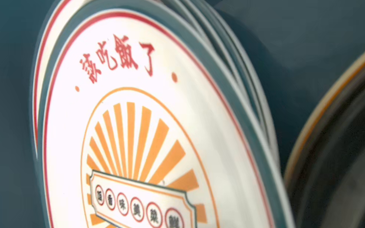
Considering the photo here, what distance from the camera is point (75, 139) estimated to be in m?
0.160

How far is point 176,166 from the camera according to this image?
10.7 centimetres

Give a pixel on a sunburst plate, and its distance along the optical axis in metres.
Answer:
(154, 162), 0.116 metres

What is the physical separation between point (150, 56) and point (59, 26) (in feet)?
0.232

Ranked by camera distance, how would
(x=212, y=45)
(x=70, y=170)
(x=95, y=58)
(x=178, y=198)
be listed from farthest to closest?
(x=70, y=170) → (x=95, y=58) → (x=178, y=198) → (x=212, y=45)

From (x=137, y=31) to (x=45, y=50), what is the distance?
83 millimetres

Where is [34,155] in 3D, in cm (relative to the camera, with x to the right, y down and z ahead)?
(-10.9, 3.0, 19.4)

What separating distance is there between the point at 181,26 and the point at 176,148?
0.045m

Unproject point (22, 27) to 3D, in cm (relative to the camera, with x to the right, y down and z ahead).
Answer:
(-10.7, -5.3, 18.3)

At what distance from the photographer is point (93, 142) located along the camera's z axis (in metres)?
0.149

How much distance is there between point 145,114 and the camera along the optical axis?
0.116 meters

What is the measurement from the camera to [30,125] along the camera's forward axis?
0.193 meters

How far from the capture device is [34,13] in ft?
0.581

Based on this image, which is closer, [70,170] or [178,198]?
[178,198]

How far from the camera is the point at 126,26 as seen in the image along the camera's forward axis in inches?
4.32

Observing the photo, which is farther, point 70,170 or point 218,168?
point 70,170

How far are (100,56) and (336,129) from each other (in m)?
0.107

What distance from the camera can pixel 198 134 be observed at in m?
0.094
